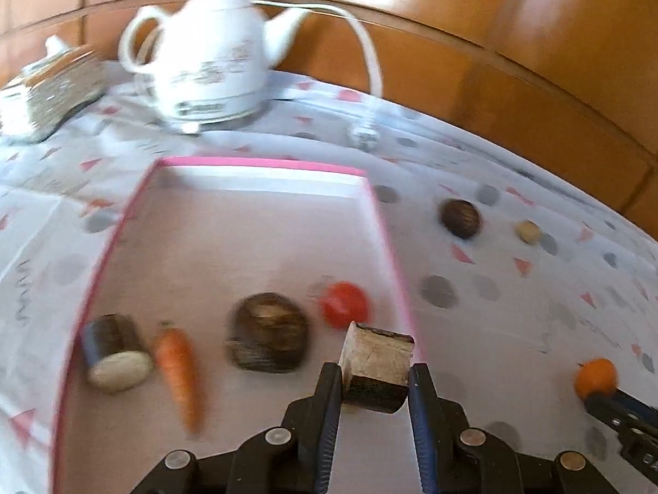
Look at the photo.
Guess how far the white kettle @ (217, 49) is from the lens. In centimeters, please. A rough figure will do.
26 centimeters
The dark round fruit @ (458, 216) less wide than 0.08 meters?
yes
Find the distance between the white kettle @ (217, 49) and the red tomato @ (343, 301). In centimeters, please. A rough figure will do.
30 centimeters
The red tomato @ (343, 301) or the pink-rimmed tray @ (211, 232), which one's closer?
the red tomato
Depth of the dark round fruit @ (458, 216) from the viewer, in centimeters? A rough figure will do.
30 centimeters
